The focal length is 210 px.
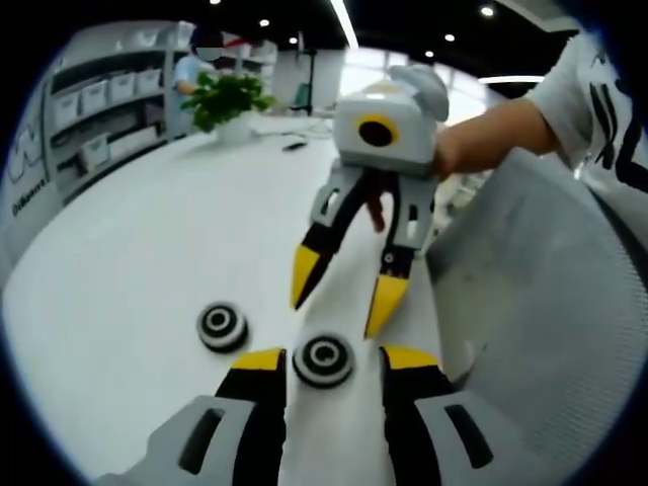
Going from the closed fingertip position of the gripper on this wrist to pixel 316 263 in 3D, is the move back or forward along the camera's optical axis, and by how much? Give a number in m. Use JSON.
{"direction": "forward", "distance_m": 0.045}

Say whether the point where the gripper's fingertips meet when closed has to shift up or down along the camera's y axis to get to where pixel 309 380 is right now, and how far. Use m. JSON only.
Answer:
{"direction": "down", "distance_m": 0.029}

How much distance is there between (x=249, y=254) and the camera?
0.772 feet

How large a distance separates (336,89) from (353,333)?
486.8cm

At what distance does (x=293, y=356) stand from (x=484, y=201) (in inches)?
10.05

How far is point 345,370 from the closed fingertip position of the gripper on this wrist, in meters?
0.03

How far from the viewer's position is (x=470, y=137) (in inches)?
7.49

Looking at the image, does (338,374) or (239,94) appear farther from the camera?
(239,94)

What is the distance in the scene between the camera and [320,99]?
149.53 inches

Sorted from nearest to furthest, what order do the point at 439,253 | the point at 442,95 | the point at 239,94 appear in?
the point at 442,95, the point at 439,253, the point at 239,94

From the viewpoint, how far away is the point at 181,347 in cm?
13.7

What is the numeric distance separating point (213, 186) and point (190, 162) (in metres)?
0.28

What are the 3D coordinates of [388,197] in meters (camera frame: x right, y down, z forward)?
(0.110, -0.095, 0.384)

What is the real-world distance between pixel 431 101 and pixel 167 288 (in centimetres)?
29.1

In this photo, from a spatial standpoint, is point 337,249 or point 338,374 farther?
point 337,249

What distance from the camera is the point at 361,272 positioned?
22.9 cm

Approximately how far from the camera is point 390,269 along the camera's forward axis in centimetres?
14.2

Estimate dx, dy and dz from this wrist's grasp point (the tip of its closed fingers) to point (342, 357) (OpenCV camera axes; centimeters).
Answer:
(0.6, 1.8, 2.1)

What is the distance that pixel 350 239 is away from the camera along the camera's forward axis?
0.897 feet

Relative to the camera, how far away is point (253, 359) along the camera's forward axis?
88 millimetres

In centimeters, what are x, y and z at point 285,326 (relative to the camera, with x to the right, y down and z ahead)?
(-3.8, 6.5, 17.1)

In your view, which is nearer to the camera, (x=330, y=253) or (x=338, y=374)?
(x=338, y=374)

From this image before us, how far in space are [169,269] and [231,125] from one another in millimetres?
654

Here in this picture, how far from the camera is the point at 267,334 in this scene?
0.535ft

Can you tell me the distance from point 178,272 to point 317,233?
0.558 feet

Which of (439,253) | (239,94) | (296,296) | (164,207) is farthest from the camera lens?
(239,94)

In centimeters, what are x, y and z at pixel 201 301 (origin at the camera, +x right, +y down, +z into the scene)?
(-12.3, 5.0, 17.8)
